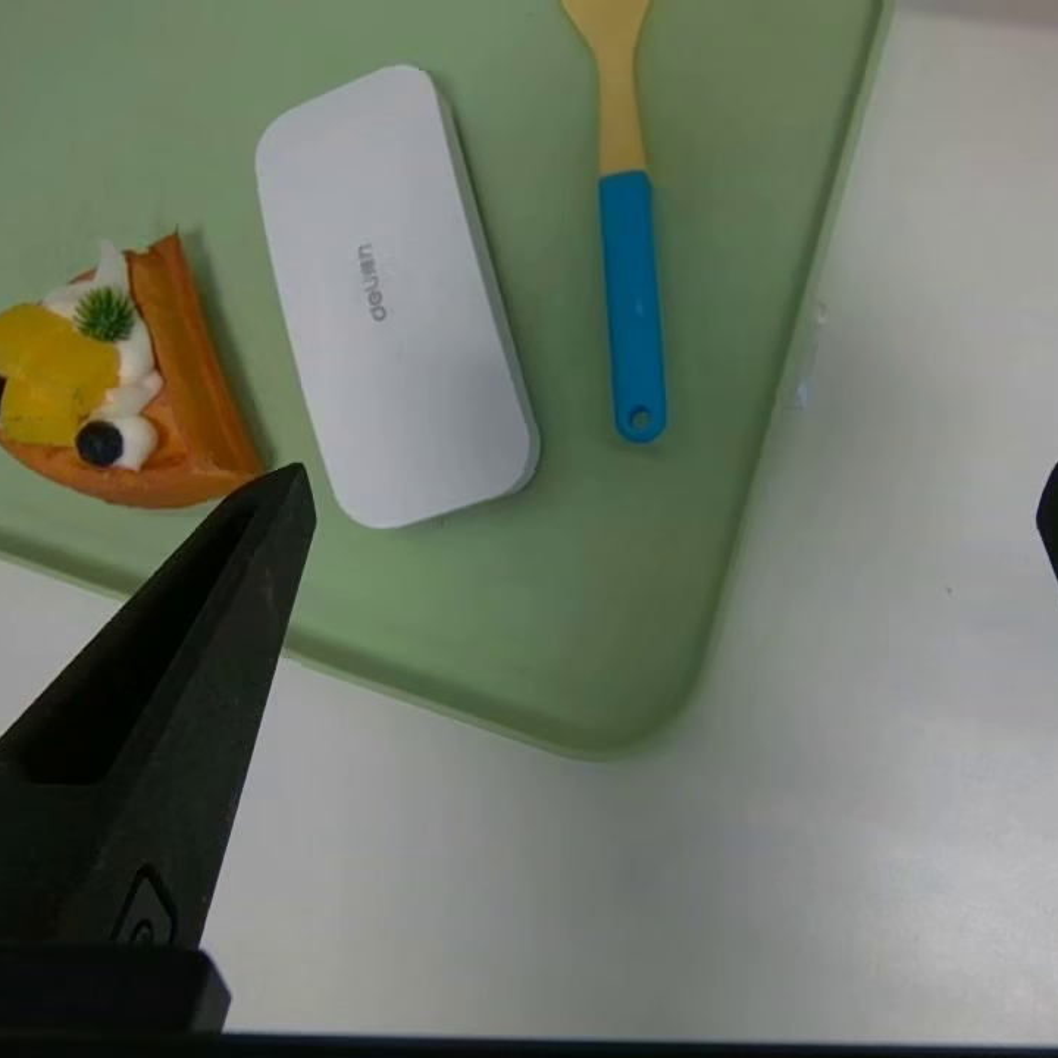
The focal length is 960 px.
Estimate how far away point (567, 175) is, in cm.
28.8
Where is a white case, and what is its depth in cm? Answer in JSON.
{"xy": [394, 293], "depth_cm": 26.6}
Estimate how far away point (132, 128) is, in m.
0.327
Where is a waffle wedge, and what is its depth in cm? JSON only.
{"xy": [91, 385], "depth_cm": 27.0}
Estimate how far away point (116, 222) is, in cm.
32.7
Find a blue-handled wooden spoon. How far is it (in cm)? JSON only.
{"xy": [628, 235], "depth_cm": 26.7}
